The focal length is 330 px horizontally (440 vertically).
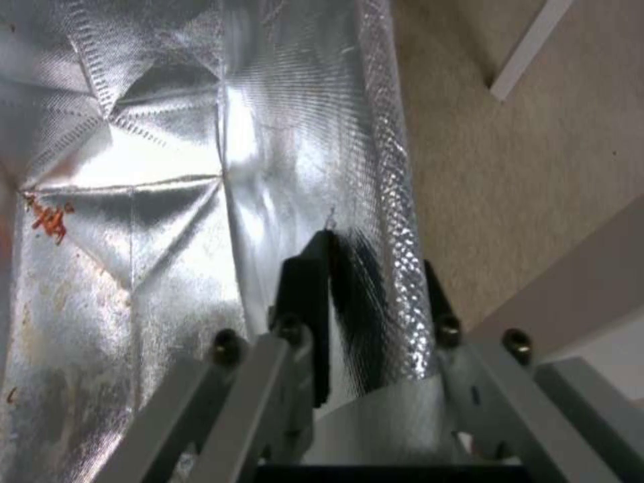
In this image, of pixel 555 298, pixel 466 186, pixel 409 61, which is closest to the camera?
pixel 555 298

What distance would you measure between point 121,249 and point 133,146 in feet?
0.249

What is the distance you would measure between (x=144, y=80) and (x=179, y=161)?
0.306 ft

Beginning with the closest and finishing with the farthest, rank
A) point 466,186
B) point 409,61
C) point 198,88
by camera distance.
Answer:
point 198,88
point 466,186
point 409,61

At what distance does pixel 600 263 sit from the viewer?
0.350 feet

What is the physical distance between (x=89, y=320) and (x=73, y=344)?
0.058ft

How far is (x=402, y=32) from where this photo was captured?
58.1 centimetres

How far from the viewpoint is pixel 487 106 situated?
1.829 ft

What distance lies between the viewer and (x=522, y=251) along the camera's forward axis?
42.9 cm

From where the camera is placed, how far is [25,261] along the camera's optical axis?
0.282 meters

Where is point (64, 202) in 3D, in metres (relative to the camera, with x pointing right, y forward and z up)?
(-0.246, 0.304, 0.029)

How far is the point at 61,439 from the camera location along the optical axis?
0.244 metres

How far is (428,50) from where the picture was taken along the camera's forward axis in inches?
22.79

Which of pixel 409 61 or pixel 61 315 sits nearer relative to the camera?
pixel 61 315

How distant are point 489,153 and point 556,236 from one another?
130mm

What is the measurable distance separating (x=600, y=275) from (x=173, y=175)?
0.342 m

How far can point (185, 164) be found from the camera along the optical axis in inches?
12.84

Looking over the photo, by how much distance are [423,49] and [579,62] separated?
413 millimetres

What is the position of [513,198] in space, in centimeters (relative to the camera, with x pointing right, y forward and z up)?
(27.7, 47.1, 5.0)

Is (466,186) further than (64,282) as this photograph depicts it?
Yes

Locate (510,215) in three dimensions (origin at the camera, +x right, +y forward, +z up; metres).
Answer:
(0.263, 0.455, 0.030)

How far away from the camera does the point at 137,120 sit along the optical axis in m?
0.262

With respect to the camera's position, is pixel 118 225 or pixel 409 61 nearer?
pixel 118 225
